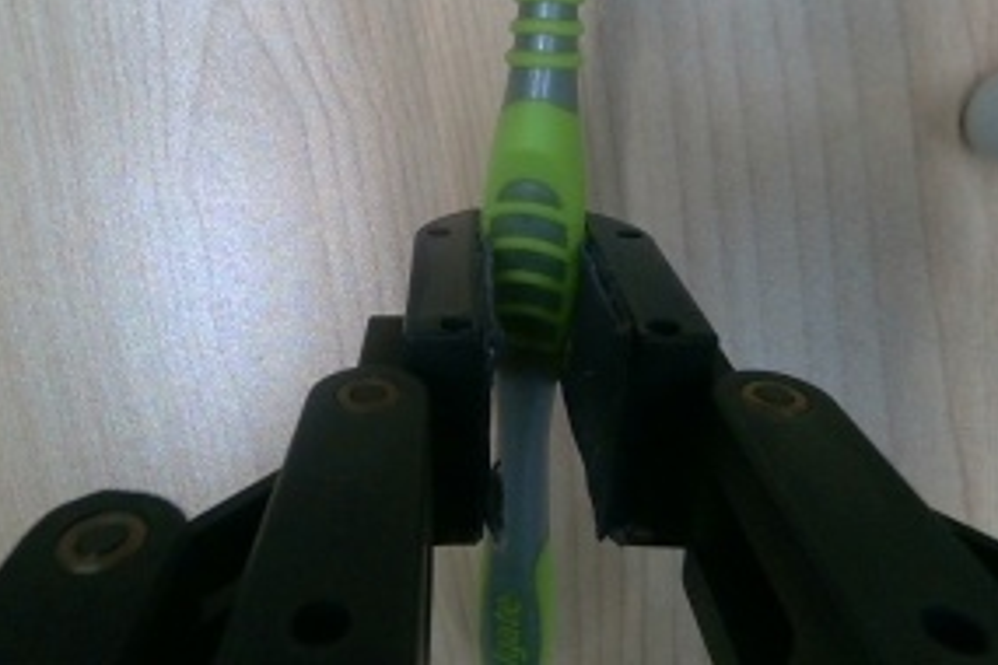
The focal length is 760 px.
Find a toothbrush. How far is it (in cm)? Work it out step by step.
Position in the image: (537, 166)
Endpoints: (488, 245), (579, 245)
Size in pixels = 579 − 488 = 91 px
True size ≈ 1.1 cm
Depth = focal length × true size ÷ size in pixels = 760 × 1.1 ÷ 91 = 9.2 cm
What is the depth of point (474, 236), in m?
0.098
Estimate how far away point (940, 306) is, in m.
0.141
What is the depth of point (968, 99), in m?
0.134
